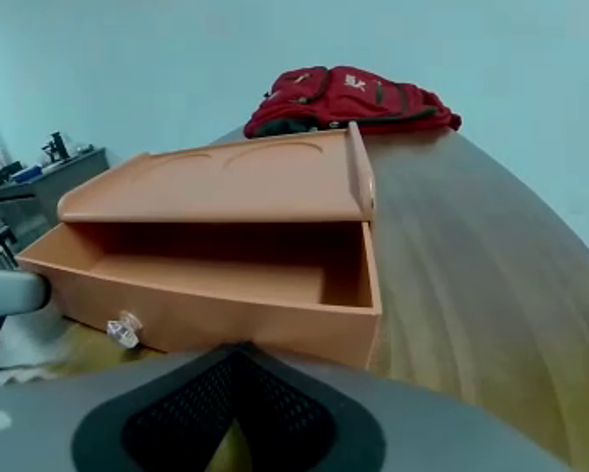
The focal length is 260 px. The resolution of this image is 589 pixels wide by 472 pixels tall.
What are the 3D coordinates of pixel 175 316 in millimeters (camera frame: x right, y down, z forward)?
(-57, 41, 115)

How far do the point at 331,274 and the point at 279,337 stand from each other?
0.062 metres

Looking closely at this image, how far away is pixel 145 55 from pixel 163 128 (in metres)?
0.334

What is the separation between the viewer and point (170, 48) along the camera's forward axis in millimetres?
791

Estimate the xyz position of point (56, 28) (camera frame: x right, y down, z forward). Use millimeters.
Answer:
(-1167, -1091, 726)

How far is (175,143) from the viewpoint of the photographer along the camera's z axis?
103.1cm

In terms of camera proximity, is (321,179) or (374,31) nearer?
(321,179)

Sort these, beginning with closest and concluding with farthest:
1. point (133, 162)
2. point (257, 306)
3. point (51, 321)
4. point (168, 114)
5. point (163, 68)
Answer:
point (257, 306)
point (51, 321)
point (133, 162)
point (163, 68)
point (168, 114)

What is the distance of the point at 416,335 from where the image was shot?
13.4 cm

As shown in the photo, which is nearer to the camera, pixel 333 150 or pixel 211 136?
pixel 333 150

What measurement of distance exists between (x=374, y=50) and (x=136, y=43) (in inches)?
37.04

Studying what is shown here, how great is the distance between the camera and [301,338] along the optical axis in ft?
0.353

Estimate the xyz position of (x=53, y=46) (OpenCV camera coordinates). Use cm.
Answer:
(-123.4, -102.7, 78.6)

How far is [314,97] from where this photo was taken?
1.791 feet

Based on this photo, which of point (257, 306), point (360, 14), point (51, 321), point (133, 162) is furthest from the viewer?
point (360, 14)

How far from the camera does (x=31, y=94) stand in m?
0.963

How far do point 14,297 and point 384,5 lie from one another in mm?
1035

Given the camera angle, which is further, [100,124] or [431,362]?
[100,124]

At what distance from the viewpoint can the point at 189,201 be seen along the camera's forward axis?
0.476 ft

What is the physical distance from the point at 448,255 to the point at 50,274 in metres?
0.276

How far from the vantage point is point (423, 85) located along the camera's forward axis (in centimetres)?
75.7

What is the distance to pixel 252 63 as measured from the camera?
0.803m

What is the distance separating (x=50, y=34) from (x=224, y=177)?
1694 mm
